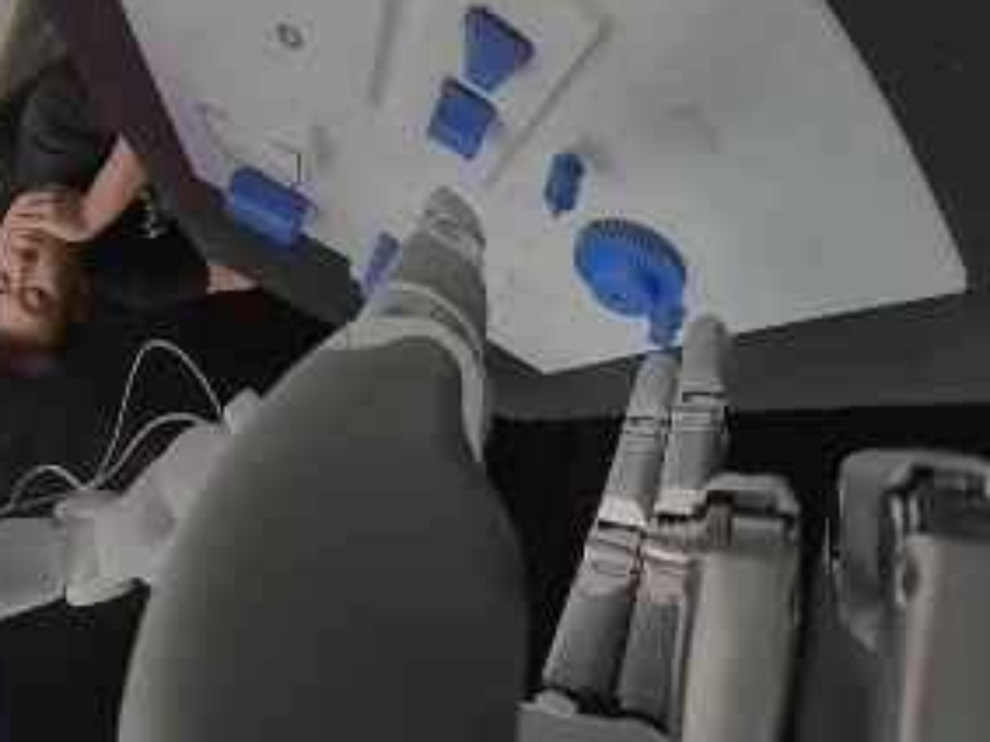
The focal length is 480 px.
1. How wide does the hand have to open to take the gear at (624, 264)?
roughly 4.2 cm
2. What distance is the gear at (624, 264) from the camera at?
roughly 22.7 cm
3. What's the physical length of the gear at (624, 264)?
roughly 6.6 cm
